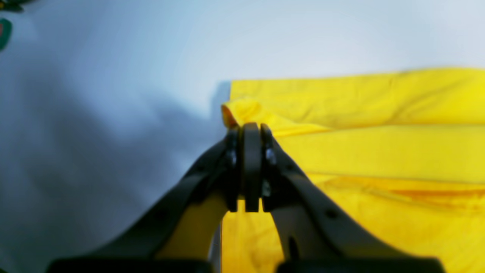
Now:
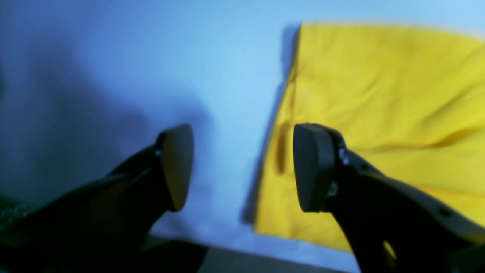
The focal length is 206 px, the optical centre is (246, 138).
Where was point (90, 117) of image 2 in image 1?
[55, 187]
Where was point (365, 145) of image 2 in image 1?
hidden
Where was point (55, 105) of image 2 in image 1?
[22, 178]
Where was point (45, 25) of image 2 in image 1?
[7, 101]
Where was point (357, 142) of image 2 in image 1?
hidden
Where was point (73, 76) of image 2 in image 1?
[37, 148]
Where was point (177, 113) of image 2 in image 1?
[136, 178]
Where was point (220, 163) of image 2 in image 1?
hidden
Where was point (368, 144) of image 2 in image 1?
hidden
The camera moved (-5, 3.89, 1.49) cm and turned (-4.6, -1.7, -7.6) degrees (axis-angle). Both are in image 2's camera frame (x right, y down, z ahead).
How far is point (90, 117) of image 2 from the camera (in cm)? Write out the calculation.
In image 1: (55, 187)
Lens distortion: small
Without the rotation = (55, 187) rotated by (4.6, 1.7, 7.6) degrees = (64, 145)
Parallax in y = 145 − 117 = 28 px
Pixels from centre = 145 − 138 = 7 px
Depth = (focal length × move down − pixels from centre × move ahead) / parallax = (206 × 3.89 − 7 × 1.49) / 28 = (801.34 − 10.43) / 28 = 790.91 / 28 = 28.2 cm
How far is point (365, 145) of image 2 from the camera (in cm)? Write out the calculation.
In image 1: hidden, so can't triangulate
Estimated depth ≈ 18.9 cm
